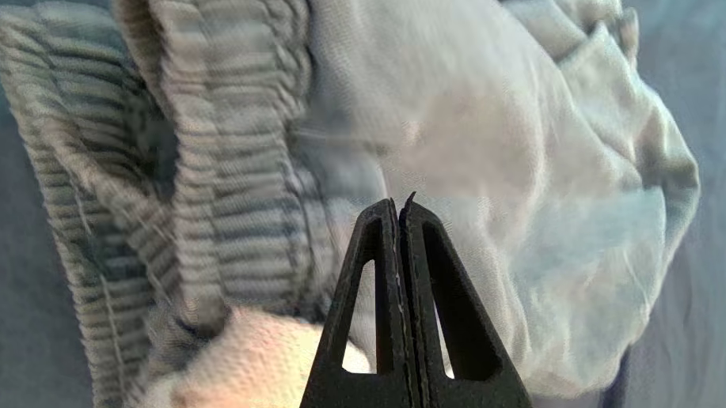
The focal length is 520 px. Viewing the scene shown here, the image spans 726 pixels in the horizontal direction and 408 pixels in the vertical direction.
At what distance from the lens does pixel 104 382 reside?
16.8 centimetres

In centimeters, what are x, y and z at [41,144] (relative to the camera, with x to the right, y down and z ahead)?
(-10.1, -1.9, 16.0)

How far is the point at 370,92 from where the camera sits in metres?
0.171

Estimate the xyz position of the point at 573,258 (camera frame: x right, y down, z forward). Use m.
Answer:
(0.125, 0.033, 0.305)

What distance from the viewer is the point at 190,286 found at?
14.8 cm

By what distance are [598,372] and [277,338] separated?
0.253 metres

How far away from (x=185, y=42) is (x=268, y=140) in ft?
0.115

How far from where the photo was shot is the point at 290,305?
0.507 ft

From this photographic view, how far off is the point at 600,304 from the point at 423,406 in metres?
0.281

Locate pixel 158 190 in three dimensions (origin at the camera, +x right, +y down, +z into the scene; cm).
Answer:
(-6.5, -0.4, 16.3)

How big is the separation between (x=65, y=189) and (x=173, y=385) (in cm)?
7.5

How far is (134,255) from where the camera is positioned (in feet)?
0.556

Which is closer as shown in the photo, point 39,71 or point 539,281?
point 39,71

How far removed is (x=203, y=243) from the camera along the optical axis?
14.9 cm

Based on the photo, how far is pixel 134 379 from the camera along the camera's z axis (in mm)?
165

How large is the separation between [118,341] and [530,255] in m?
0.214

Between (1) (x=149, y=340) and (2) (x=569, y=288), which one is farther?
(2) (x=569, y=288)

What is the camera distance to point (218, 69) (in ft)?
0.489

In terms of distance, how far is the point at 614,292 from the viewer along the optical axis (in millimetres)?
322

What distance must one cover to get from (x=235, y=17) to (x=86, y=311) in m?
0.106

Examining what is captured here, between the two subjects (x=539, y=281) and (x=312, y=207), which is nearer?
(x=312, y=207)
